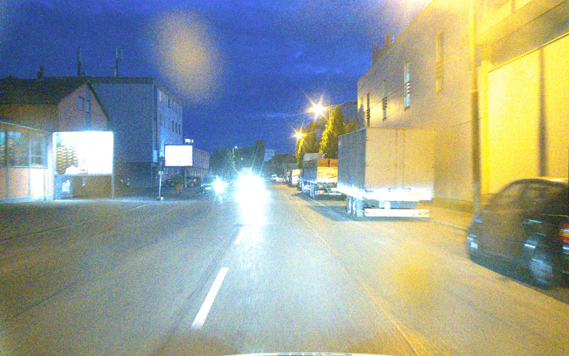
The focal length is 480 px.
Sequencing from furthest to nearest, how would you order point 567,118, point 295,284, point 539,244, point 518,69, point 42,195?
point 42,195, point 518,69, point 567,118, point 539,244, point 295,284

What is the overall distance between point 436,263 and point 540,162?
1122cm

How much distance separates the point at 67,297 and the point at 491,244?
699 cm

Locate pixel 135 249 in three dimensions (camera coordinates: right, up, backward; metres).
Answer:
(-3.32, -1.54, -10.35)

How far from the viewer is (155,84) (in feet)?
200

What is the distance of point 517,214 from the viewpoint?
786 cm

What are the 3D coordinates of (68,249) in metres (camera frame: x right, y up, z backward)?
(-4.96, -1.59, -10.77)

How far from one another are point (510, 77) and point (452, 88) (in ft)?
20.0

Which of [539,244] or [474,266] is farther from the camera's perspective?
[474,266]

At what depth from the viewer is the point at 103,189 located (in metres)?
42.7

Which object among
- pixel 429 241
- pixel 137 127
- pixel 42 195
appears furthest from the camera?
pixel 137 127

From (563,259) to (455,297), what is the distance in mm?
1679

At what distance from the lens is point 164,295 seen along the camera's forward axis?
6193 mm

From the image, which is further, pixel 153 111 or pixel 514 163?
pixel 153 111

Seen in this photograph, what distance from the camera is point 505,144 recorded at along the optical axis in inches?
794

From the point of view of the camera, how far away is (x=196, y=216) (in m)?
20.0

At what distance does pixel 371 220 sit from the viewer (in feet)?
57.1

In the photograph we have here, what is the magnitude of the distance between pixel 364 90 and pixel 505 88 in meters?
30.0

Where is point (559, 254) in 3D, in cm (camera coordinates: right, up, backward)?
(375, -105, -664)

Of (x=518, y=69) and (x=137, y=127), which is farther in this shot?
(x=137, y=127)

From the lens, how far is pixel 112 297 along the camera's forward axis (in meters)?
6.13

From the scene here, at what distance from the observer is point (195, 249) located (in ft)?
33.2

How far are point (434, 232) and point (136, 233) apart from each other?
8491mm
